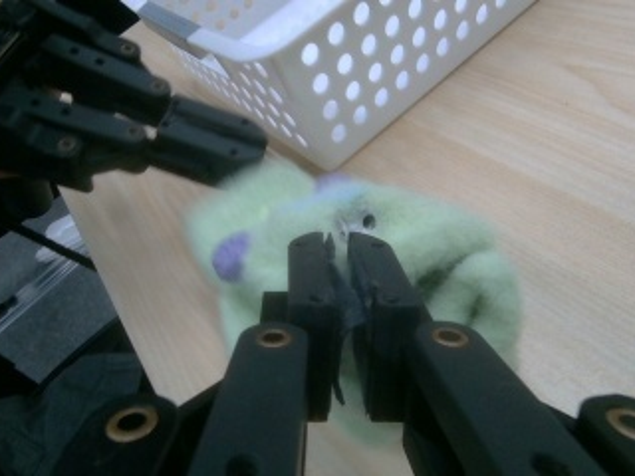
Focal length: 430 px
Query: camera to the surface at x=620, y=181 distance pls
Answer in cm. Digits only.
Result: 18.0
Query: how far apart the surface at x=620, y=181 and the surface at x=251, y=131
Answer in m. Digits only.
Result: 0.150
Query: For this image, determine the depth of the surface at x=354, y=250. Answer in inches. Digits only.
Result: 3.7
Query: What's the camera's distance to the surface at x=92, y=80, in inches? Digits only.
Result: 6.6
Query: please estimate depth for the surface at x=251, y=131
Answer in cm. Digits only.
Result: 16.9
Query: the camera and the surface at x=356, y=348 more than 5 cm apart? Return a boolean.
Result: true
